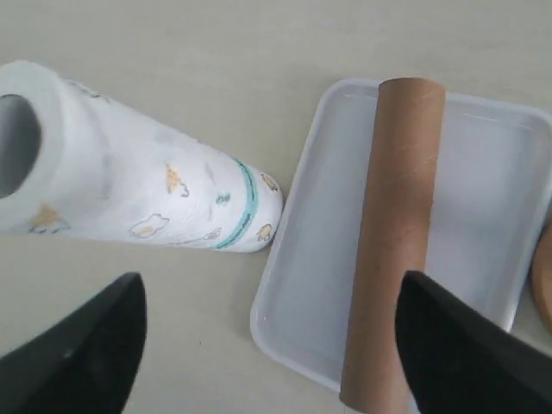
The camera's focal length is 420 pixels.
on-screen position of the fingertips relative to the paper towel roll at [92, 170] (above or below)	below
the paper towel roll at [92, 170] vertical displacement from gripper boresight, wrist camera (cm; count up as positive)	1.1
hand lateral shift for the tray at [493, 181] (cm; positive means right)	17.5
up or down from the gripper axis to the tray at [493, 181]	down
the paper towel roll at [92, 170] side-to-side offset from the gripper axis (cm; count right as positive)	-8.3
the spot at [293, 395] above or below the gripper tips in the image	below
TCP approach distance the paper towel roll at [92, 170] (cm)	8.9
